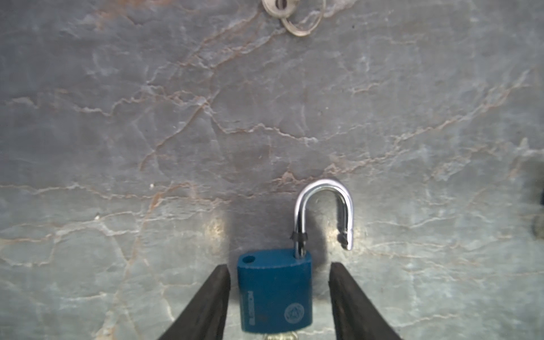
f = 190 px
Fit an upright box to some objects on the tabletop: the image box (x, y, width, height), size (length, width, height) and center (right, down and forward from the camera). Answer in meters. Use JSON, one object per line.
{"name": "blue padlock", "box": [237, 179, 116, 155], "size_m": [0.077, 0.042, 0.018], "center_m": [0.014, 0.042, 0.096]}

